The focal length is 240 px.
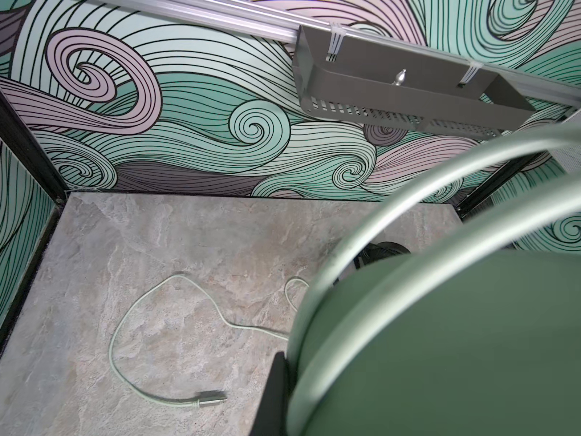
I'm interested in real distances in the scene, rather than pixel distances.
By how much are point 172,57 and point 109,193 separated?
0.366 meters

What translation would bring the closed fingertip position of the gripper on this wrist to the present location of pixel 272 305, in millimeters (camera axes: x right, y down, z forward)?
(-38, 125, 435)

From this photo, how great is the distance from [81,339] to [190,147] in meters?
0.399

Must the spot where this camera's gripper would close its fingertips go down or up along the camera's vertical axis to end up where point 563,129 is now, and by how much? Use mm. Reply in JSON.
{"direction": "up", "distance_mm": 75}

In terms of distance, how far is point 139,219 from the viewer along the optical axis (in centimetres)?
57.0

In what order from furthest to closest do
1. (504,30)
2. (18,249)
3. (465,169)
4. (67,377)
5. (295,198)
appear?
(295,198)
(18,249)
(504,30)
(67,377)
(465,169)

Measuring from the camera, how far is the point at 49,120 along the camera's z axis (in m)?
0.471

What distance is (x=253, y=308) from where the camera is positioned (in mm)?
515

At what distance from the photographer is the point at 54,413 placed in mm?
365

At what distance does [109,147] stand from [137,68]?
191 millimetres

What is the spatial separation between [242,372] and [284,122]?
19.05 inches

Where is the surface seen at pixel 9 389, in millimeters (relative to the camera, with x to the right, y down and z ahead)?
(-433, 247, 370)

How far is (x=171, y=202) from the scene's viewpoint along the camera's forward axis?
2.011ft

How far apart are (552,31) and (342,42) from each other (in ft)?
1.365

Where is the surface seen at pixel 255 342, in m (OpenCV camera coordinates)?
(-0.069, 0.231, 0.481)

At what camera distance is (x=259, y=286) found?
0.545m

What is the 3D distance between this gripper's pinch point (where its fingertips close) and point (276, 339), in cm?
43.7

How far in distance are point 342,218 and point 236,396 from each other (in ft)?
1.557

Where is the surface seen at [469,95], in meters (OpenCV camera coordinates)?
(0.362, -0.232, 0.498)

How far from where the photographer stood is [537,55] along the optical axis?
49.5 centimetres

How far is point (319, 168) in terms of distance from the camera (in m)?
0.672

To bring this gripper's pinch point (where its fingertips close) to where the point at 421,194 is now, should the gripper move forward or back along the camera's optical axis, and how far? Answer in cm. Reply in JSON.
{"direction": "back", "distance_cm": 2.2}

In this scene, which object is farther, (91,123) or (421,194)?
(91,123)

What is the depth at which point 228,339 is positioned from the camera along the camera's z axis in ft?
1.550

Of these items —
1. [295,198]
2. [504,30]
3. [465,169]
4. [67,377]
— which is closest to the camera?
[465,169]

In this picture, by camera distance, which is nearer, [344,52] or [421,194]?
[421,194]

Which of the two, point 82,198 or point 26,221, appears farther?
point 82,198
